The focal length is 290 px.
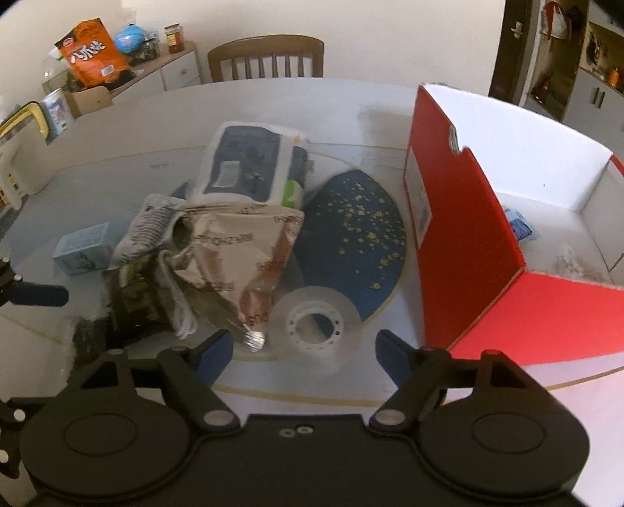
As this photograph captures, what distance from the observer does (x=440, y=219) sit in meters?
0.159

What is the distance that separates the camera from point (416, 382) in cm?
7.0

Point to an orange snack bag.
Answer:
(92, 55)

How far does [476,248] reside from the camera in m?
0.110

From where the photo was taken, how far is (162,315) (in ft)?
0.534

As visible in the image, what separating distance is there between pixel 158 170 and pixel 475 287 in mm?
332

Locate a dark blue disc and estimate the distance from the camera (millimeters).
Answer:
(351, 234), 224 millimeters

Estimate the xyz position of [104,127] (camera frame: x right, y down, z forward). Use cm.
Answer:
(-39.2, -26.7, 41.3)

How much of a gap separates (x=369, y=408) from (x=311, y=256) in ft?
0.370

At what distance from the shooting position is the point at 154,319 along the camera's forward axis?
0.529ft

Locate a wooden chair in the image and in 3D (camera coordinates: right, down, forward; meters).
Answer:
[268,46], at (-0.133, -0.784, 0.818)

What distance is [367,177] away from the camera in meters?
0.274

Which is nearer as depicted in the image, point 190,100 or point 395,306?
point 395,306

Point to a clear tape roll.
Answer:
(316, 324)

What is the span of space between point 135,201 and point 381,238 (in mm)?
248

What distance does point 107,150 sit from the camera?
348 millimetres

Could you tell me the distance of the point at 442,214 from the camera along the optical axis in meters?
0.153

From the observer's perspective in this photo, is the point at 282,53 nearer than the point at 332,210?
No

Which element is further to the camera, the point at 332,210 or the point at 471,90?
the point at 471,90

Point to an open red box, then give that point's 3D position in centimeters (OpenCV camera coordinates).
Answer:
[480, 250], at (7.4, -0.6, 10.7)

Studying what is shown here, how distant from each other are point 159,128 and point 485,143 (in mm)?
440

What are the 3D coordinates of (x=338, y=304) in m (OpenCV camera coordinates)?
(0.021, 0.026, 0.187)
